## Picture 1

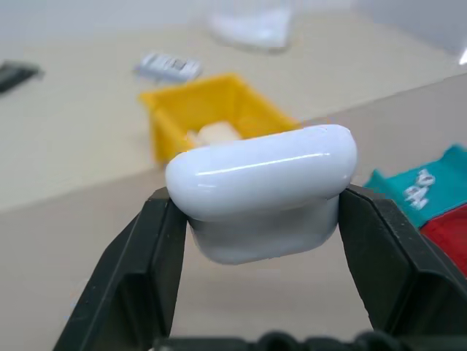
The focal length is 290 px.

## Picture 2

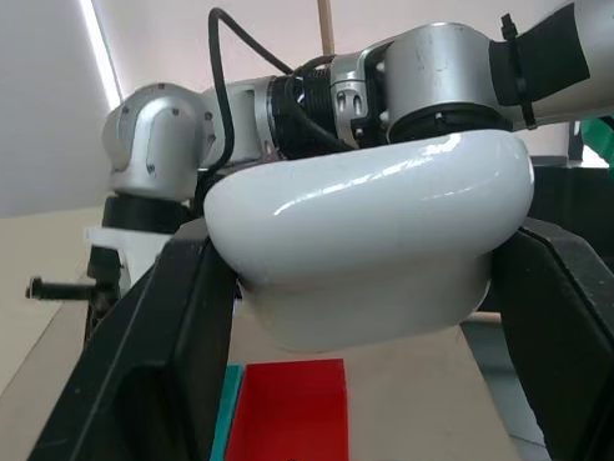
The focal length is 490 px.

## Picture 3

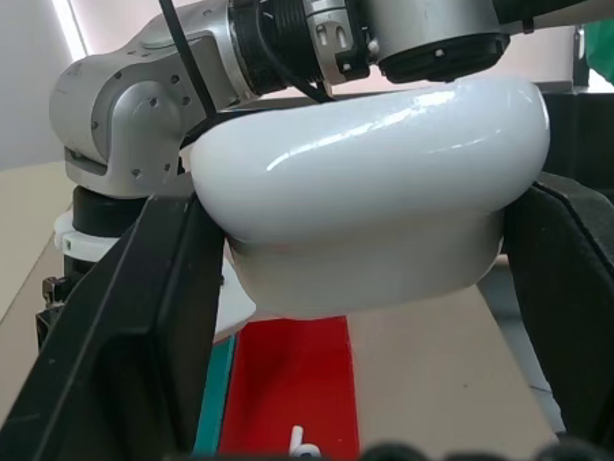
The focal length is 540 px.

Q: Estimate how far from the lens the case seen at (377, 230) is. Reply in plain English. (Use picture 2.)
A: Measured from the camera, the case seen at (377, 230) is 76 millimeters away.
